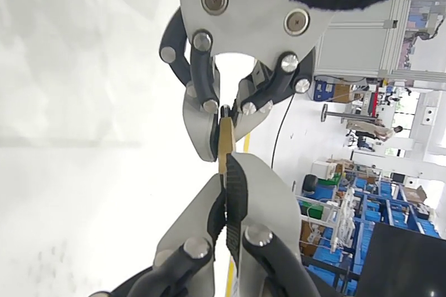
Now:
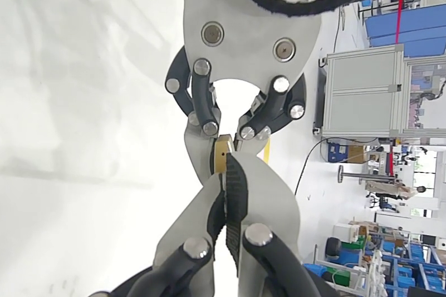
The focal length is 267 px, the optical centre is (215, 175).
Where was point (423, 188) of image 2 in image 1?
[400, 128]
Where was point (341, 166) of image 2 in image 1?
[325, 105]
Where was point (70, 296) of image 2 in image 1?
[61, 259]
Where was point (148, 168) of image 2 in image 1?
[134, 123]
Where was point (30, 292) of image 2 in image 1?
[19, 261]
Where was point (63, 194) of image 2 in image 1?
[41, 159]
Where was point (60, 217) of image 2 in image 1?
[41, 184]
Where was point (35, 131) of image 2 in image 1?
[0, 89]
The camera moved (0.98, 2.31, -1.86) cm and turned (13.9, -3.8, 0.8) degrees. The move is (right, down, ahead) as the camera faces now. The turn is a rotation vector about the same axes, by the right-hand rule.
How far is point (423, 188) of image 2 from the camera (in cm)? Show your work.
Same point in image 1: (400, 128)
Lens distortion: too large to triangulate
Depth ≈ 595.2 cm
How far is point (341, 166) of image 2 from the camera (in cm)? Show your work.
Same point in image 1: (325, 105)
Lens distortion: small
Without the rotation = (325, 105) rotated by (-13.9, 3.8, -0.8) degrees = (342, 169)
Disparity in y = 169 - 166 = 3 px, too small to triangulate
Depth ≈ 452.4 cm
